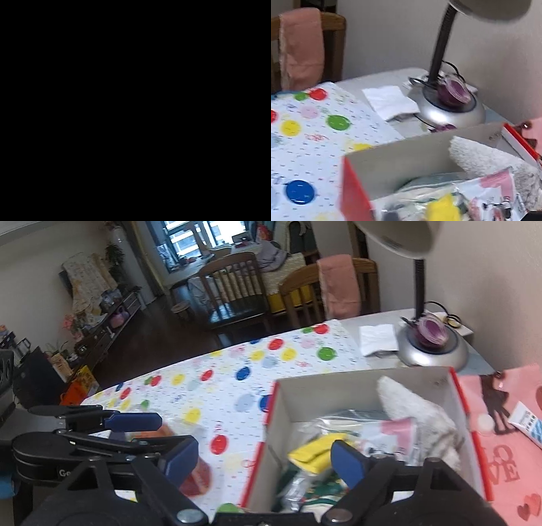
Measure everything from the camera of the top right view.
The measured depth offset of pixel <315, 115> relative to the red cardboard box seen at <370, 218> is twenty-eight centimetres.
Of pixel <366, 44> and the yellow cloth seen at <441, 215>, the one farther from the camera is pixel <366, 44>.
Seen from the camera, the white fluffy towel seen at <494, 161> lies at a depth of thirty-eight centimetres.
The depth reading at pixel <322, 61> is one hundred nine centimetres.
